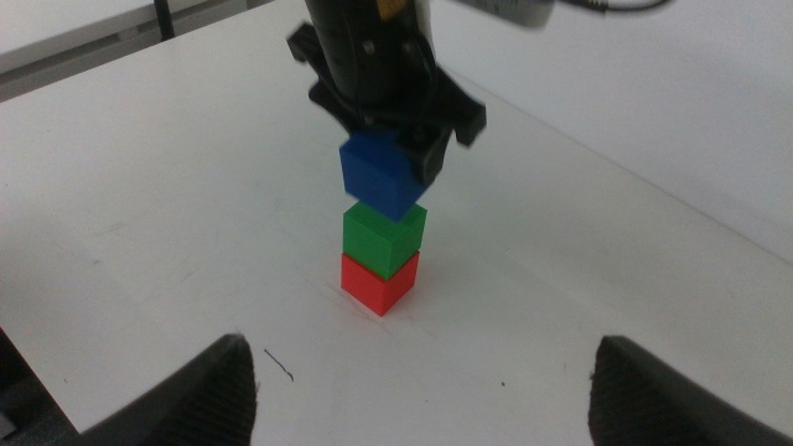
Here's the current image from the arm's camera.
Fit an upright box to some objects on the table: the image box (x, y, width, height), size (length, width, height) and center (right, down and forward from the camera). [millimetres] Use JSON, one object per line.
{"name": "red cube", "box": [341, 251, 79, 65], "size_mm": [67, 33, 44], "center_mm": [-16, 58, 499]}

